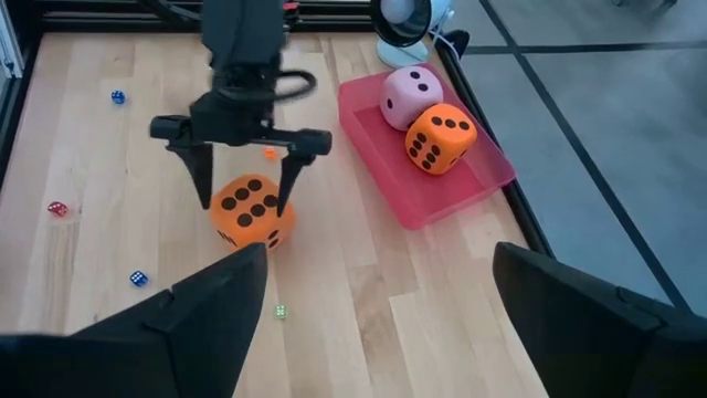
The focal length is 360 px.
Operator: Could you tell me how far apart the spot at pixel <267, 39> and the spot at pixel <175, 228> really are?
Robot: 297 mm
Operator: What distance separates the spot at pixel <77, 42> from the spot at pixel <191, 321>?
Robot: 744 mm
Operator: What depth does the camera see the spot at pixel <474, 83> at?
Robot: 1997 mm
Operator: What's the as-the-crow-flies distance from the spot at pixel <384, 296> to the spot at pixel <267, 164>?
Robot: 259 mm
